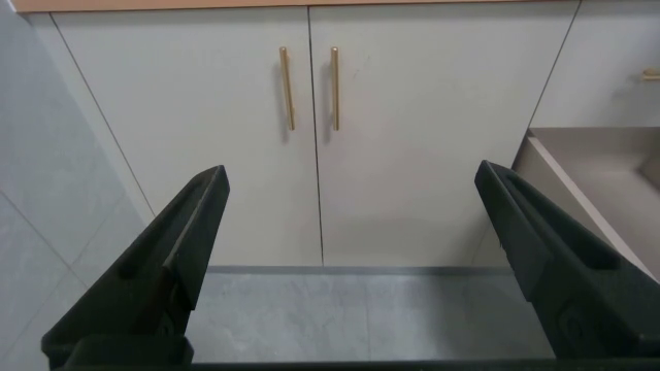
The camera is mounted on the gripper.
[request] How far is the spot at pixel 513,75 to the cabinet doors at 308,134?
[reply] About 36.6 cm.
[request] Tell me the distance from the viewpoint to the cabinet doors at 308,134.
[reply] About 63.7 cm.
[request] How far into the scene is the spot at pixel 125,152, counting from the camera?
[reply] About 67.2 cm.
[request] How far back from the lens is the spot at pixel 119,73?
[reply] About 56.5 cm.
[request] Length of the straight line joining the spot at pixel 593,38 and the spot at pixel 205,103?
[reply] About 64.4 cm.
